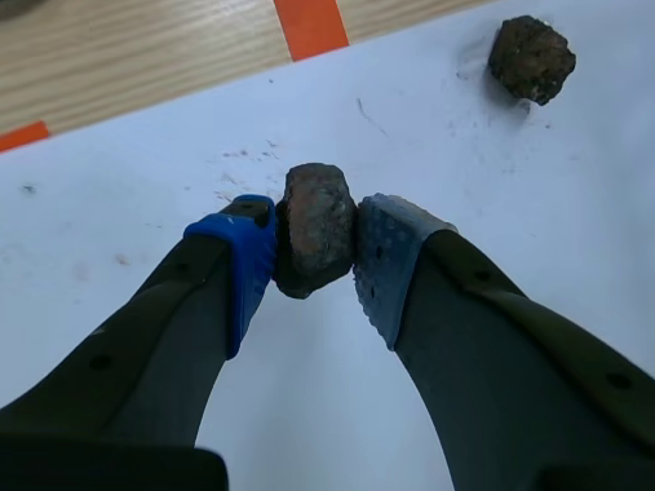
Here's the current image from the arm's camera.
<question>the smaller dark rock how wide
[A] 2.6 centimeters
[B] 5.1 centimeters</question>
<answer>A</answer>
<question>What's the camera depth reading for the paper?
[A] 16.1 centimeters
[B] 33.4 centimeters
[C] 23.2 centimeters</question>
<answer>A</answer>
